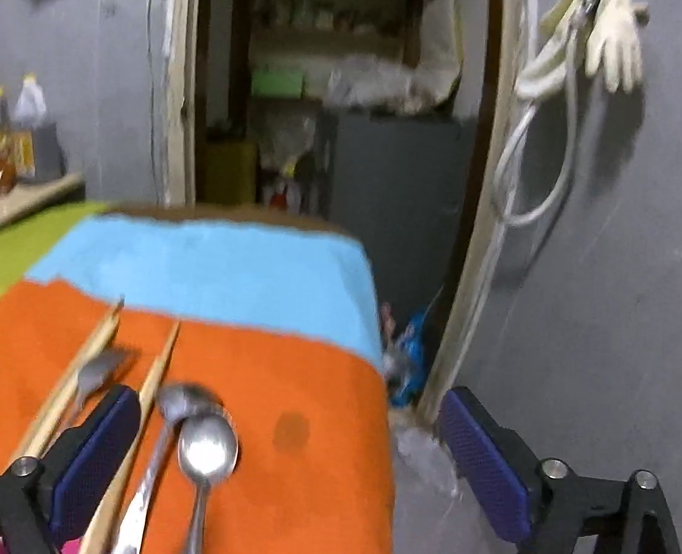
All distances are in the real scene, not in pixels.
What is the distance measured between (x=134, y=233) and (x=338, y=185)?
0.79m

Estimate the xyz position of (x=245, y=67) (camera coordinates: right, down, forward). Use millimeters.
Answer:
(-449, -1070, 1651)

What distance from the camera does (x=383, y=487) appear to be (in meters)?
0.19

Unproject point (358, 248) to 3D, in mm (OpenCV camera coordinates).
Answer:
(21, -34, 448)

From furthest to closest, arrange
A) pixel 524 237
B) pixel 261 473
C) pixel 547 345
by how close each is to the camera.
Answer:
pixel 524 237
pixel 547 345
pixel 261 473

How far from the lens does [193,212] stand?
478mm

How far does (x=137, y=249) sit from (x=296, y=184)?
4.824 feet

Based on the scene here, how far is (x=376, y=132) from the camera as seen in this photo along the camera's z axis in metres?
1.05

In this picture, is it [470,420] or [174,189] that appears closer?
[470,420]

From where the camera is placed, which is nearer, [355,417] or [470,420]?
[470,420]

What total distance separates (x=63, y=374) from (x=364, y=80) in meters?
1.19

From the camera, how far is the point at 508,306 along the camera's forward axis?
891 millimetres

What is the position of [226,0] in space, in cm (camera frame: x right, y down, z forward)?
(-50.6, -137.9, 142.4)

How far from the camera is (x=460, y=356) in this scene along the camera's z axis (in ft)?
3.25

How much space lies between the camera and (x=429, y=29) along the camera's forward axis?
1.38 meters

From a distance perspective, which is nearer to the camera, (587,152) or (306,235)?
(306,235)

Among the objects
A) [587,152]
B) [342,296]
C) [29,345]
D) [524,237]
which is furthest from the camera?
[524,237]

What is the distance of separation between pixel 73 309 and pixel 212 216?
0.23 meters

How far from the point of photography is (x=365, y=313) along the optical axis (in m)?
0.33

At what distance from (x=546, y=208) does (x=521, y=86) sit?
0.25 m

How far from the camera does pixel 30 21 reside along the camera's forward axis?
474 mm

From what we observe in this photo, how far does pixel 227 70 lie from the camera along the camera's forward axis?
159.3 centimetres

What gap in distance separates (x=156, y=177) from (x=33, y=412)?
2.125 ft
